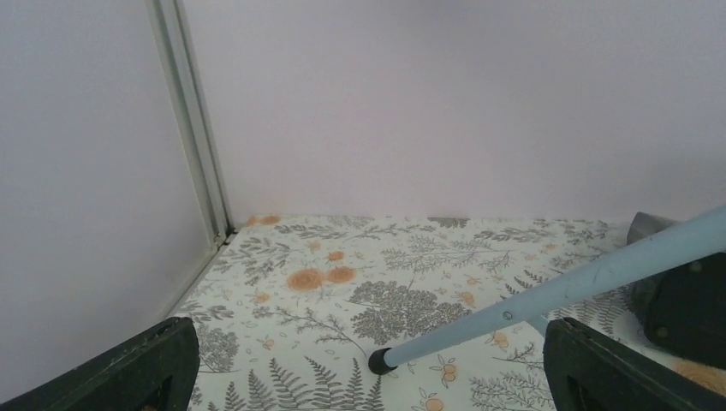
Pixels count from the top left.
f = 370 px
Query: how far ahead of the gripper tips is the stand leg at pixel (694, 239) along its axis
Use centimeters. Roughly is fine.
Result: Roughly 4 cm.
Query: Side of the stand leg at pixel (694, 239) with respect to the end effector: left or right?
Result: Right.
